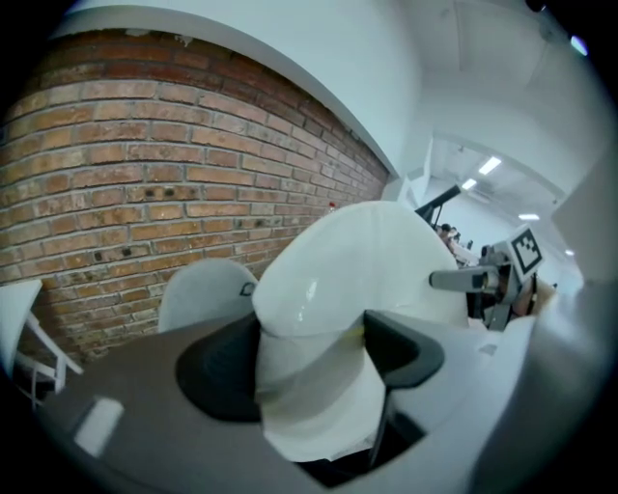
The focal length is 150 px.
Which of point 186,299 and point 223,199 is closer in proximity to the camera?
point 186,299

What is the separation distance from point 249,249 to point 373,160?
119.4 centimetres

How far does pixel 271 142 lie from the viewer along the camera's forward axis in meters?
0.484

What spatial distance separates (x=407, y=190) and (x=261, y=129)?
1985 mm

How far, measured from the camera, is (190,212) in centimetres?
39.5

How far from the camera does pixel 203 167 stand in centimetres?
36.5

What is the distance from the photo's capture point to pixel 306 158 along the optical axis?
63.6 cm

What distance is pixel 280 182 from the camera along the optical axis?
60.2cm

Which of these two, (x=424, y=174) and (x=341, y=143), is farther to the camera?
(x=424, y=174)

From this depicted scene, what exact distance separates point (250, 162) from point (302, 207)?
1.193 feet

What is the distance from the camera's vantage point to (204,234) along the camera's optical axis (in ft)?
1.513

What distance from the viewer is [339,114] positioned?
0.549m

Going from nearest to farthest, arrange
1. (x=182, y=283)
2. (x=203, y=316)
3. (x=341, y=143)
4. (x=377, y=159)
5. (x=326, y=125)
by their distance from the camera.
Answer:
(x=182, y=283) → (x=203, y=316) → (x=326, y=125) → (x=341, y=143) → (x=377, y=159)

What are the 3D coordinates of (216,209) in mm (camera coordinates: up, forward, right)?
(117, 458, -334)

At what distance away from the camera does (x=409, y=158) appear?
1.323 metres

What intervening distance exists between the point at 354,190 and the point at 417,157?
1018mm

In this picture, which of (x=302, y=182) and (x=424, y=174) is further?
(x=424, y=174)

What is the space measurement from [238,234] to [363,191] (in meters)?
1.085

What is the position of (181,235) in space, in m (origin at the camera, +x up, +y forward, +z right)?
(0.024, 0.398, -0.440)

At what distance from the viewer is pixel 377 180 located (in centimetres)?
133.3

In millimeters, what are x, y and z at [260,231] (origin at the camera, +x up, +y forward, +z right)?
(54, 640, -230)

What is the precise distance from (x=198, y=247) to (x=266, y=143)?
463 mm

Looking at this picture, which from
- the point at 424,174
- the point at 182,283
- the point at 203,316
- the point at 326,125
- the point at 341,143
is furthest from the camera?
the point at 424,174
